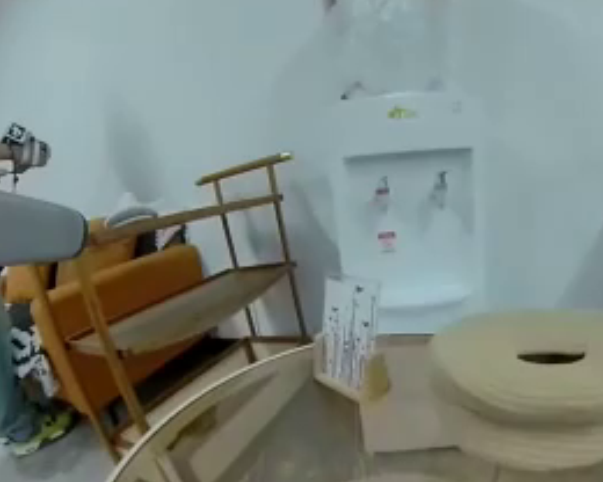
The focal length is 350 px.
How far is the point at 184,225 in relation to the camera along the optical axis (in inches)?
58.02

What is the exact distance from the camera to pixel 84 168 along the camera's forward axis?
5.626ft

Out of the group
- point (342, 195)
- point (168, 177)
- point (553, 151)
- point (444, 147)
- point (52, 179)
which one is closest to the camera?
point (444, 147)

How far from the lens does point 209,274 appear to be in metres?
1.451

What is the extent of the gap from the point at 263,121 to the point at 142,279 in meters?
0.675

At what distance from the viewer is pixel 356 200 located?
2.236ft

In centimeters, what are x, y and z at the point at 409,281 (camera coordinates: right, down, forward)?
(21.9, 7.8, 69.1)

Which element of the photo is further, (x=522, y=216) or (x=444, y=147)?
(x=522, y=216)

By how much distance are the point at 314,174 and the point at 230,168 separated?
280 millimetres

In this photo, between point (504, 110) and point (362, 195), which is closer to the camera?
point (362, 195)

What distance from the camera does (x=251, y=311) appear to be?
134.8 cm

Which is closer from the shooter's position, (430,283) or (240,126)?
(430,283)

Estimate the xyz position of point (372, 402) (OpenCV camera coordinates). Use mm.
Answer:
(79, 182, 364)

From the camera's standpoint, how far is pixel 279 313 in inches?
50.79

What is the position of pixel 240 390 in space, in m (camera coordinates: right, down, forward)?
(-0.093, 0.210, 0.470)

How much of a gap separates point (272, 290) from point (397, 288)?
0.662 meters

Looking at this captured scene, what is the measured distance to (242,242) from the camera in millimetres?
1350

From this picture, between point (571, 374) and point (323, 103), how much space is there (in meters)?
1.053

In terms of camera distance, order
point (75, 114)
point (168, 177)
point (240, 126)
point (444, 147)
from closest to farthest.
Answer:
point (444, 147) < point (240, 126) < point (168, 177) < point (75, 114)

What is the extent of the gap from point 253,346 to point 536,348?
1144mm

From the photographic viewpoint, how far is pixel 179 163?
4.667ft

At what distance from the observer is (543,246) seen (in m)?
0.866

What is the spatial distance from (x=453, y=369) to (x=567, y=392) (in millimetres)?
92
